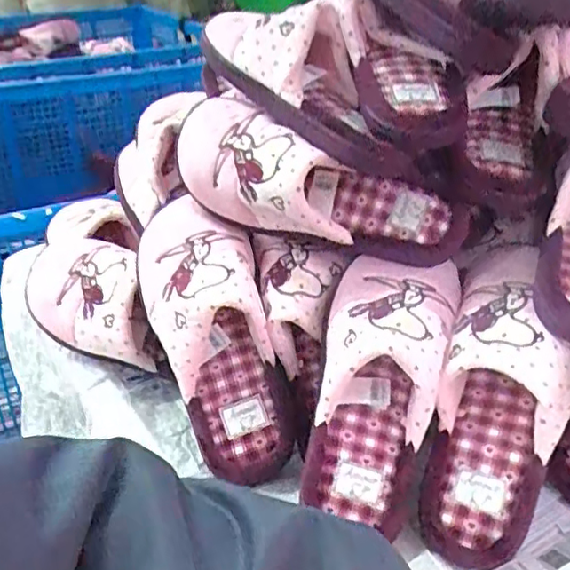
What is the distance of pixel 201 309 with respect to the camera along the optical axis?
0.46 metres

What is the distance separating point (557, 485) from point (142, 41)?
4.624 ft

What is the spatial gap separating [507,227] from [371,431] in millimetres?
223

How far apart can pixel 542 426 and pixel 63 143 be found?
1332mm

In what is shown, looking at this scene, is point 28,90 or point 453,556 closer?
point 453,556

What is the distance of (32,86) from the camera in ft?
4.07

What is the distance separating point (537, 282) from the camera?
0.44 metres

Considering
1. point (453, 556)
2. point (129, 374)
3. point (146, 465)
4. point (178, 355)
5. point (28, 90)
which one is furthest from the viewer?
point (28, 90)

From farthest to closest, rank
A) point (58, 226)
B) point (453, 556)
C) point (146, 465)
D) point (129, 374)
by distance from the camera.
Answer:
point (58, 226)
point (129, 374)
point (453, 556)
point (146, 465)

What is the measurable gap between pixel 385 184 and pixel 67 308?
0.30 m

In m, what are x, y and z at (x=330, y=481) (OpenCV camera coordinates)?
(0.032, 0.139, 0.429)

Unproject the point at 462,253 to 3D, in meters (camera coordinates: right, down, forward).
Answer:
(0.155, -0.028, 0.531)

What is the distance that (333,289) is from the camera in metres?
0.50

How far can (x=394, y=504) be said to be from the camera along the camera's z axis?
42.6 centimetres

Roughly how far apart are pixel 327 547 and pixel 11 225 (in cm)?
67.4

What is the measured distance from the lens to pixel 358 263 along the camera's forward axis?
19.32 inches

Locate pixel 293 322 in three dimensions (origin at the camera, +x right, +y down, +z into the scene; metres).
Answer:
(0.007, 0.030, 0.476)

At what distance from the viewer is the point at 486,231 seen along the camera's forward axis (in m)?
0.53

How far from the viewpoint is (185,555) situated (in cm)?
23.8

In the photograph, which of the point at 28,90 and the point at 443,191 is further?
the point at 28,90

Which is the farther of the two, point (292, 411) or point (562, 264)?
point (292, 411)

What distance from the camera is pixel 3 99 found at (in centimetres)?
122.0

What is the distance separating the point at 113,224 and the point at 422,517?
438 mm
